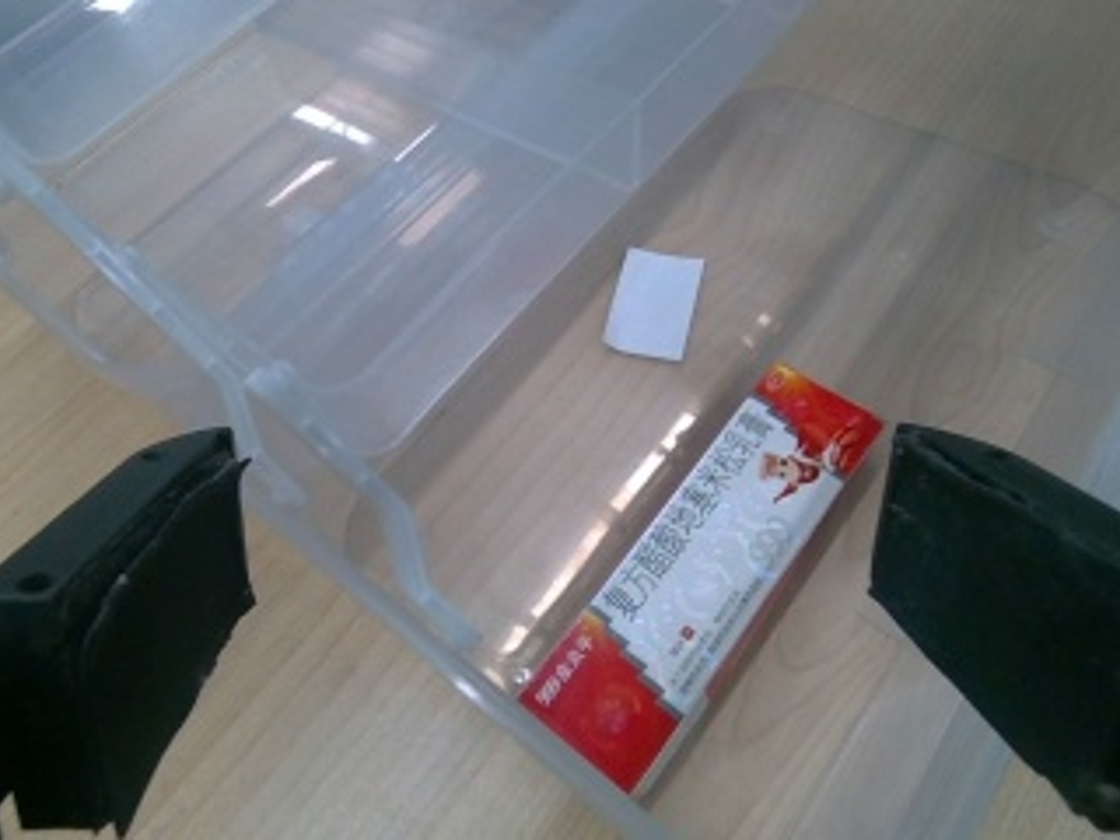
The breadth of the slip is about 0.031m.
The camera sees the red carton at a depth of 0.220m.
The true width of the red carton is 0.038m.
